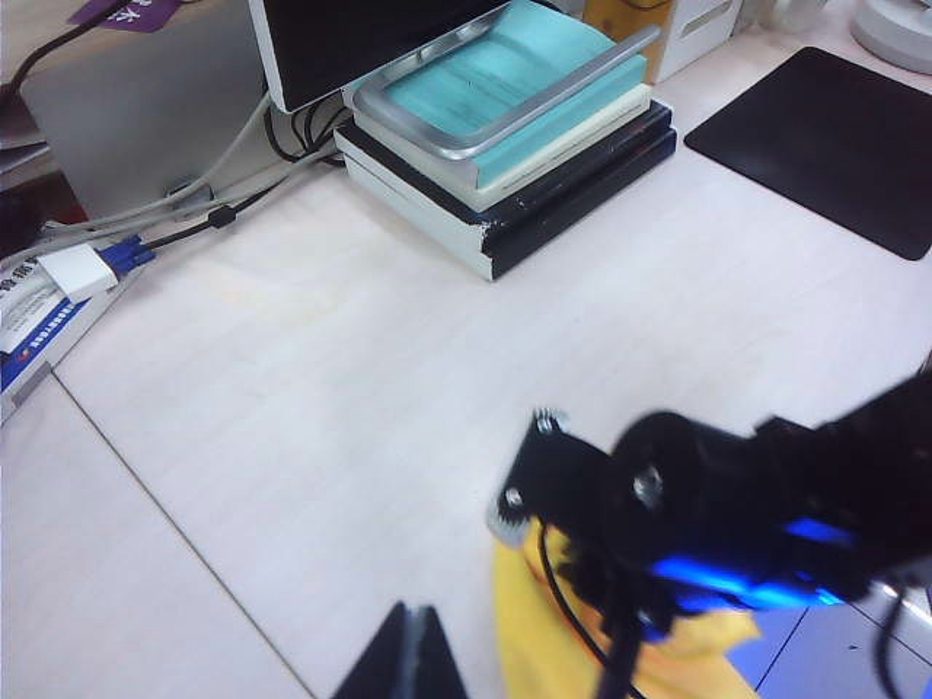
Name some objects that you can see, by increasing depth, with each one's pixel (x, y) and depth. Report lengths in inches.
- black monitor: [310, 50]; 17.0 in
- white video adapter: [79, 271]; 21.4 in
- white cable: [13, 259]; 21.6 in
- book: [459, 178]; 22.9 in
- book: [492, 241]; 23.2 in
- white cable: [257, 115]; 24.1 in
- black mouse pad: [849, 143]; 29.8 in

